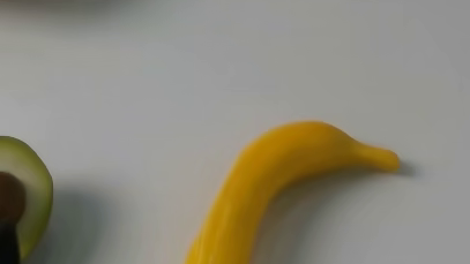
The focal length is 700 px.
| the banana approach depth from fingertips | 25.5cm. |
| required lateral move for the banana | Right. |
